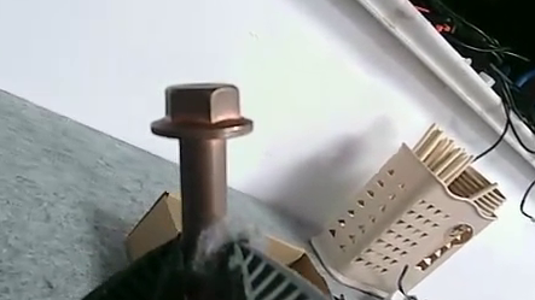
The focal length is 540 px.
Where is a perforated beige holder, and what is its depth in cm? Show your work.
Location: (418, 211)
Edges: (345, 281), (467, 164)
Apparent size = sqrt((467 - 345)**2 + (281 - 164)**2) = 169 px
Real size ~ 19.6 cm
Depth = focal length * real size / apparent size = 540 * 19.6 / 169 = 62.6 cm
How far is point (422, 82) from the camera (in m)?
0.622
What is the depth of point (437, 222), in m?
0.605
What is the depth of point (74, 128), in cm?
45.2
